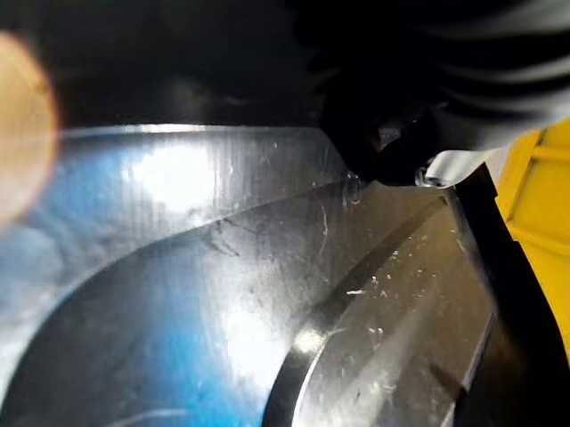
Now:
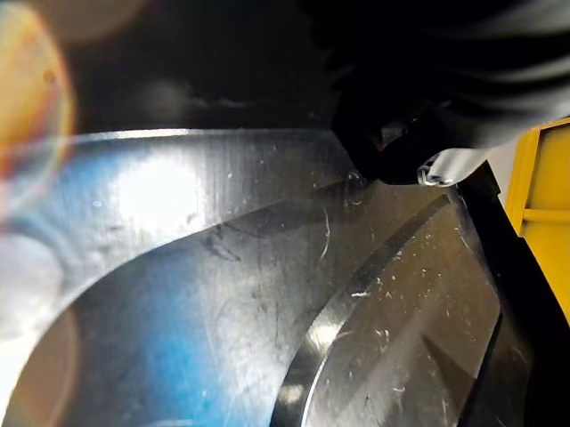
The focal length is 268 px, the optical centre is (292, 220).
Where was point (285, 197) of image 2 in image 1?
moved
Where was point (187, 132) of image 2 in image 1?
moved
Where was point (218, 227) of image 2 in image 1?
moved
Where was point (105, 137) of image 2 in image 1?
moved
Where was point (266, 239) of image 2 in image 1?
moved
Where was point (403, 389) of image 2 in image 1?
moved
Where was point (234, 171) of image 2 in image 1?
moved
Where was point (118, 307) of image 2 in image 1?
moved
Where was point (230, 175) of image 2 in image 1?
moved
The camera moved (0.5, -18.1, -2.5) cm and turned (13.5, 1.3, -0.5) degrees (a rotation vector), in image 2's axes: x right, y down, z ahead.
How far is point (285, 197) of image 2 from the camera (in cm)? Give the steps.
In image 1: it moved, so can't triangulate
Depth ~ 11.5 cm
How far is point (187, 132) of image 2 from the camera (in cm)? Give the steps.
In image 1: it moved, so can't triangulate
Depth ~ 9.6 cm
